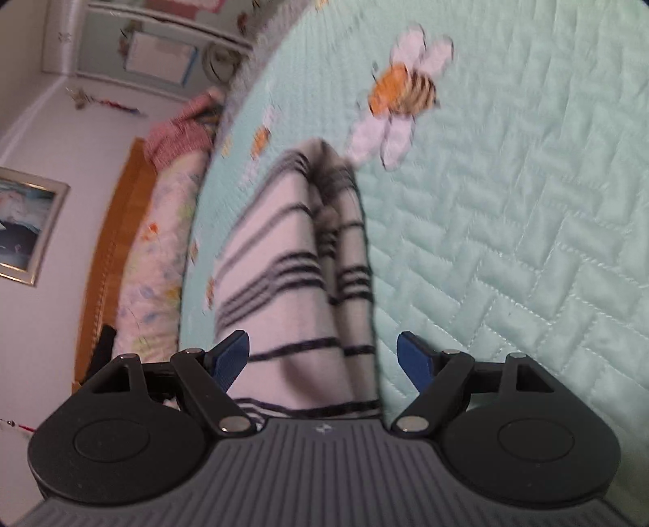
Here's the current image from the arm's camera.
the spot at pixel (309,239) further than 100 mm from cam Yes
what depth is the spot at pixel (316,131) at 310 mm or so.
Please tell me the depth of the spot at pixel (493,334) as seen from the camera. The spot at pixel (493,334) sits about 113 mm away.
